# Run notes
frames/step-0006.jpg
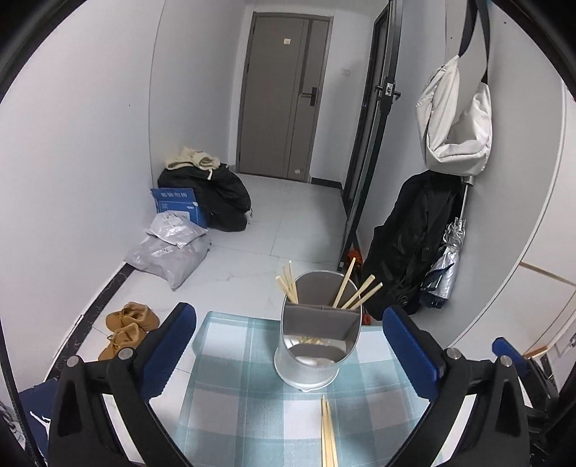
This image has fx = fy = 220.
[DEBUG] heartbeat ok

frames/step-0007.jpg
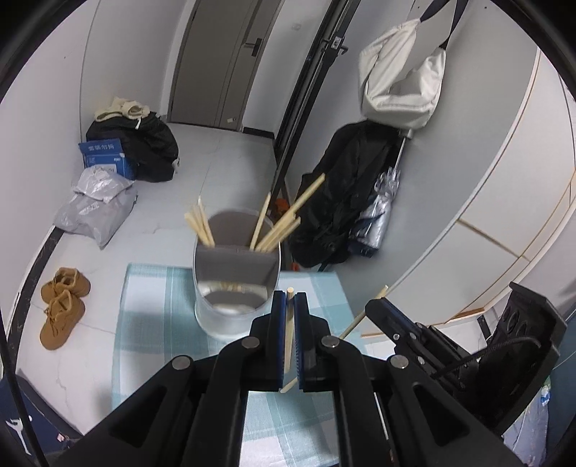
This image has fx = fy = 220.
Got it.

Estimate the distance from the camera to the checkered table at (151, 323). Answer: About 0.294 m
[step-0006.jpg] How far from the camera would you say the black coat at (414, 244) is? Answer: About 0.460 m
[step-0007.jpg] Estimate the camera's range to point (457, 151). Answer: About 0.313 m
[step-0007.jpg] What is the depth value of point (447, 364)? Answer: About 0.138 m
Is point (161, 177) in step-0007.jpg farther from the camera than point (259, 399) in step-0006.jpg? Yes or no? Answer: Yes
